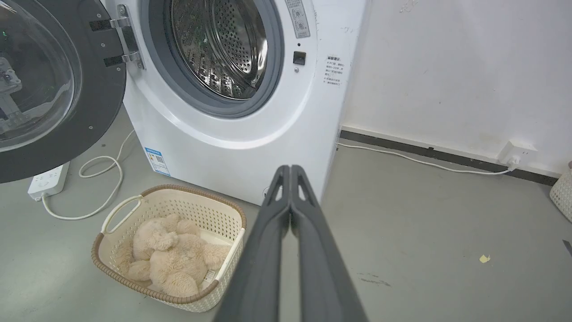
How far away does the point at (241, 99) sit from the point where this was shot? 20.6 inches.
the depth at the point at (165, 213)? 24.2 inches.
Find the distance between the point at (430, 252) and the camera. 24.7 inches.
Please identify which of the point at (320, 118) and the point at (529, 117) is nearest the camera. The point at (320, 118).
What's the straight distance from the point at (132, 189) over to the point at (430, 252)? 38.7 inches.
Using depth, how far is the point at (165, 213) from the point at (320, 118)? 19.9 inches.
